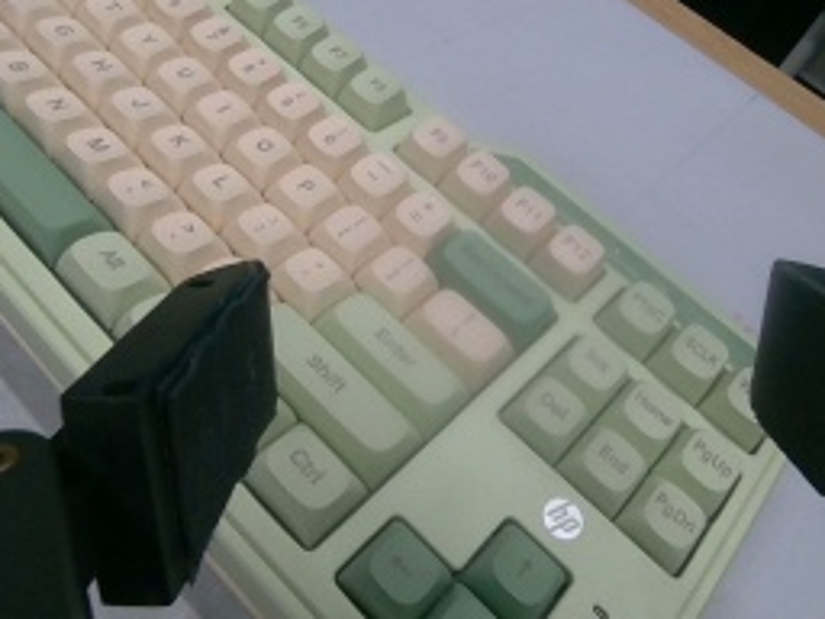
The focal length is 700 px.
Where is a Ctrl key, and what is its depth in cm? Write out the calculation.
Position in the image: (307, 485)
Edge pixels: (275, 512), (334, 453)
Span in pixels = sqrt((334 - 275)**2 + (512 - 453)**2) = 83 px
Real span ~ 1.7 cm
Depth = focal length * real span / span in pixels = 700 * 1.7 / 83 = 14.3 cm
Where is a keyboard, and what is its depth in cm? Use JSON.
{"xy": [127, 124], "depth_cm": 19.8}
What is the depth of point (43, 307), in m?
0.165
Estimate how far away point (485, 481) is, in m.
0.168
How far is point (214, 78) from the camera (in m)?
0.218
